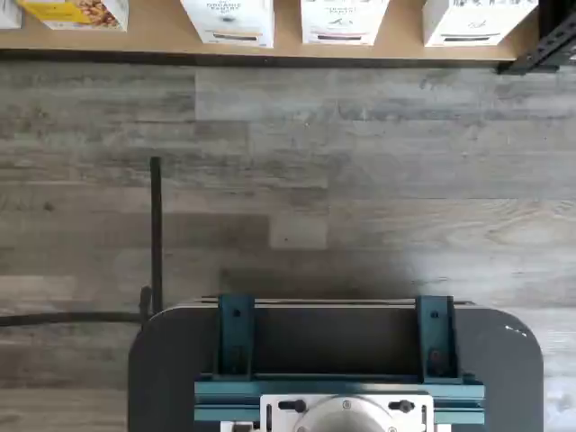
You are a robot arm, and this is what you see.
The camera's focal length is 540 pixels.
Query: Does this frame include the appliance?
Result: no
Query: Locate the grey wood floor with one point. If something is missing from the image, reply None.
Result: (360, 180)
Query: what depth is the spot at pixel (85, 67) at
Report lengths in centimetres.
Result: 100 centimeters
